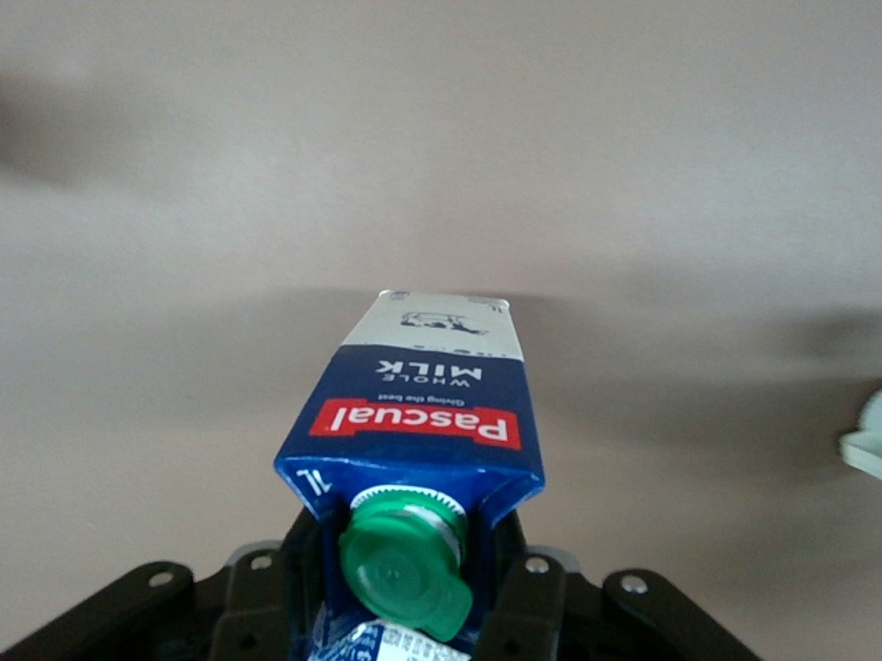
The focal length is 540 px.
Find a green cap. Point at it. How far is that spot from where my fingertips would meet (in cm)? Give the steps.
Where the fingertips would meet: pixel (411, 538), depth ≈ 16.4 cm
Green cap: pixel (403, 565), depth ≈ 12.3 cm
Forward = object depth − fingertip depth = 12.3 − 16.4 = -4.1 cm
Right of the fingertips ≈ 0.1 cm
Down from the fingertips ≈ -0.9 cm
Total distance = √(forward² + right² + down²) = √((-4.1)² + 0.1² + (-0.9)²) = 4.2 cm
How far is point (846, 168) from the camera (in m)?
0.406
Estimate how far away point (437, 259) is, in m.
0.421
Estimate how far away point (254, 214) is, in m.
0.415
